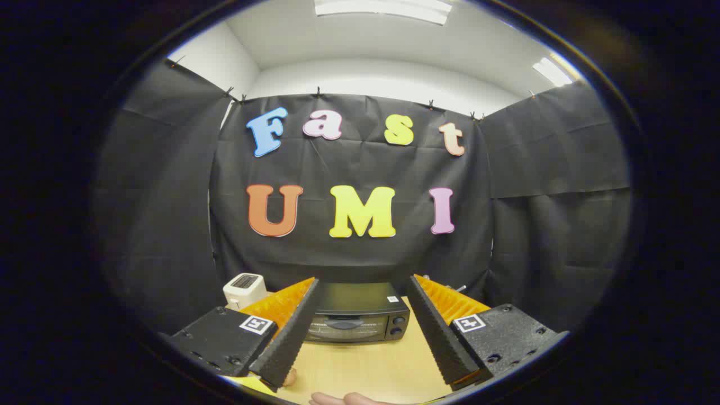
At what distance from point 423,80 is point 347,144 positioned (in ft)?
3.900

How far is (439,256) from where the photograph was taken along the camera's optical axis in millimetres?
996

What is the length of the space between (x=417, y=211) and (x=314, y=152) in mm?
716

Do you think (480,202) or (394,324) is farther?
(480,202)

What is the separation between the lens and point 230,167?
88.0cm

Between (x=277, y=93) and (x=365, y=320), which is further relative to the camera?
(x=277, y=93)

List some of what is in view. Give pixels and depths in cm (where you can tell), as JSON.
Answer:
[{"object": "black toaster oven", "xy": [360, 317], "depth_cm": 41.8}, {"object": "wooden table", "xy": [366, 365]}, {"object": "small white appliance", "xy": [244, 289], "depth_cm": 51.4}]

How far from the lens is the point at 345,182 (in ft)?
3.300

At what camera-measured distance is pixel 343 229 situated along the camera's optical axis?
0.939 meters

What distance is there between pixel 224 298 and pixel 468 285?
5.225 feet

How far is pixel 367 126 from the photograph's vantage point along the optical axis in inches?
42.50

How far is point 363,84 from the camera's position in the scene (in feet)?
3.896

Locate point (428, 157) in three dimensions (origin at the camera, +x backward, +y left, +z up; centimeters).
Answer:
(-110.2, -40.9, 38.6)

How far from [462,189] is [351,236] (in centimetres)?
77.7

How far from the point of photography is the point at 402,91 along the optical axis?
120.7 cm

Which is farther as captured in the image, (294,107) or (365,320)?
(294,107)

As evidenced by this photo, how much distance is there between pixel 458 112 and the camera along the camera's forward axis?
48.38 inches

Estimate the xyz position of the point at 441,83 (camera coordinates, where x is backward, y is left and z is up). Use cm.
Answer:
(-128.4, -75.6, 143.8)
